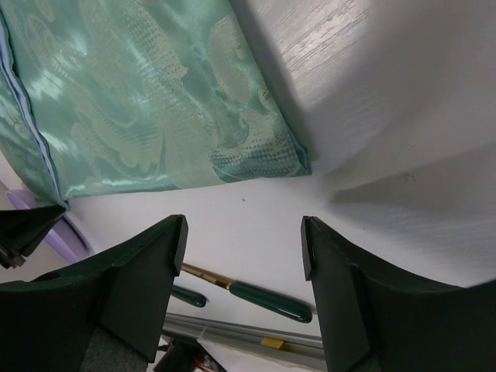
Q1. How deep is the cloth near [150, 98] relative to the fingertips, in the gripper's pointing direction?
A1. 7.0 cm

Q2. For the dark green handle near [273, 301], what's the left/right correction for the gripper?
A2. right 2.0 cm

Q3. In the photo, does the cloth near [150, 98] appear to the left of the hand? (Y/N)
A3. Y

